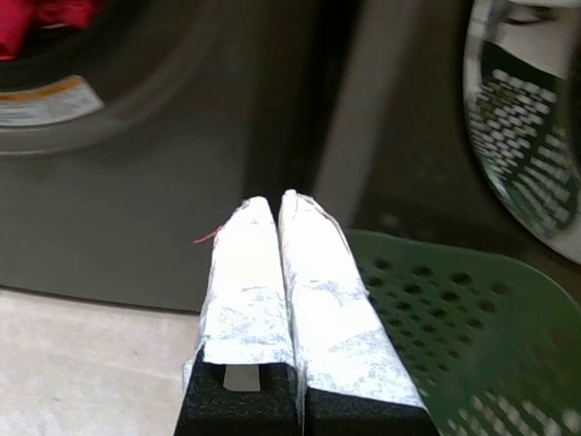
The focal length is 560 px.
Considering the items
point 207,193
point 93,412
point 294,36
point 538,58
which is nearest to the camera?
point 538,58

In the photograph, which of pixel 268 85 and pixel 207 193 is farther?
pixel 207 193

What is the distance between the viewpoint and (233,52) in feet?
1.60

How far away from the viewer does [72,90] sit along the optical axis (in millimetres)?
526

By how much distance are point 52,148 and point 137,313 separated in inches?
13.16

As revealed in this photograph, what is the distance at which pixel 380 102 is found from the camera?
1.642 feet

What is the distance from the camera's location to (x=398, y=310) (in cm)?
63.7

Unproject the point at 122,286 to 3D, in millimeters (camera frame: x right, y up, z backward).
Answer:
(-235, -95, -770)

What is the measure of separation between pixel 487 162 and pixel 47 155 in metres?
0.43

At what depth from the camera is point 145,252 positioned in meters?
0.71

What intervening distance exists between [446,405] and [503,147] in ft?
1.25

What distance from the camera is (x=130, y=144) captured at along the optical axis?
0.57 m

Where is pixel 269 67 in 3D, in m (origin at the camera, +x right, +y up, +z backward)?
(-0.020, 0.133, -0.506)

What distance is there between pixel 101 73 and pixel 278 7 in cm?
17.4

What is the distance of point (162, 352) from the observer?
2.600ft

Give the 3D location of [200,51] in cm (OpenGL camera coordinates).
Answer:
(-7.8, 14.4, -48.6)

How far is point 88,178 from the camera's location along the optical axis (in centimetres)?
61.1

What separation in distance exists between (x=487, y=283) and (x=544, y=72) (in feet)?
0.76

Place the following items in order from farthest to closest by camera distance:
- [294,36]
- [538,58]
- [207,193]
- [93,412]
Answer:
[93,412] > [207,193] > [294,36] > [538,58]

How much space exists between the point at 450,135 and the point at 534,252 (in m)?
0.16

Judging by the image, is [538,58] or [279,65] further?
[279,65]

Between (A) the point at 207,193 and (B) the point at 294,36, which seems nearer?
(B) the point at 294,36

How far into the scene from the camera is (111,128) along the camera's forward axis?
551 mm
